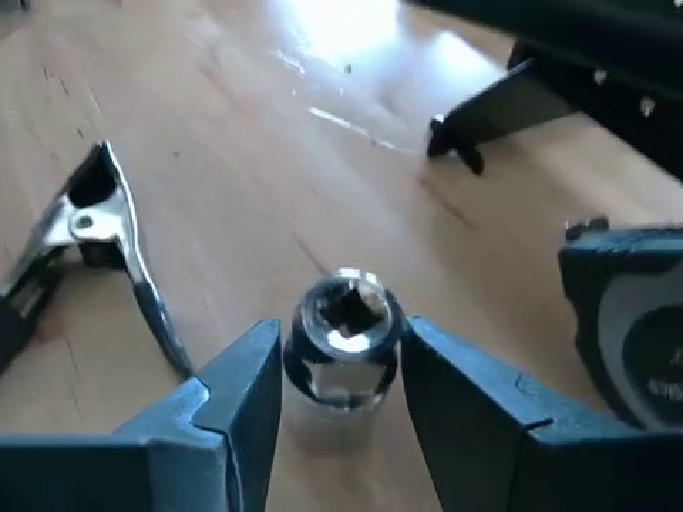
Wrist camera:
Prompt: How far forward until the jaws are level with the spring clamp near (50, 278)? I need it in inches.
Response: Roughly 1.8 inches.

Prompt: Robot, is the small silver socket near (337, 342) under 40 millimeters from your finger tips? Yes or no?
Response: yes

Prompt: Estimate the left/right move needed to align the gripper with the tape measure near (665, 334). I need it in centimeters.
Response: About 6.9 centimeters to the right.

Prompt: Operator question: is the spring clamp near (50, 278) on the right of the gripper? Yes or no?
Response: no

